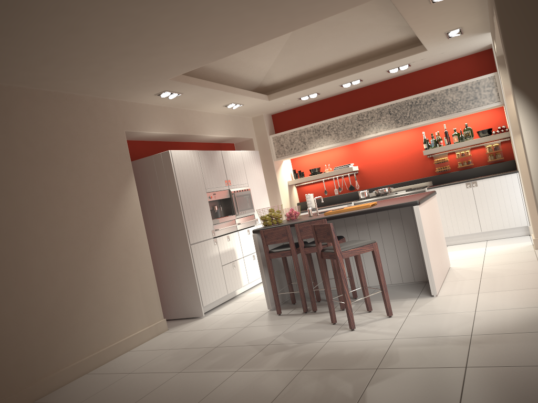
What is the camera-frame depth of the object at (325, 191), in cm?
931.8
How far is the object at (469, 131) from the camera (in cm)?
799.3
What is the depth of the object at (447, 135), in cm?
809.0
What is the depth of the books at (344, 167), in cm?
898.8
